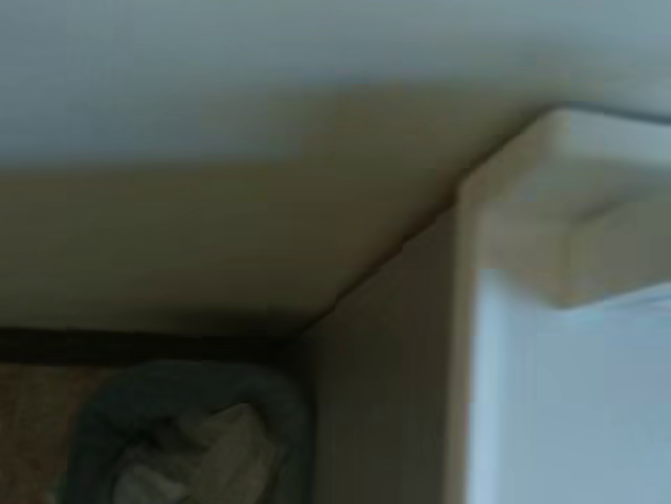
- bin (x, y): (157, 386)
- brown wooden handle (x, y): not in the image
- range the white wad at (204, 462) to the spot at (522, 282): 59.6 cm
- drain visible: no
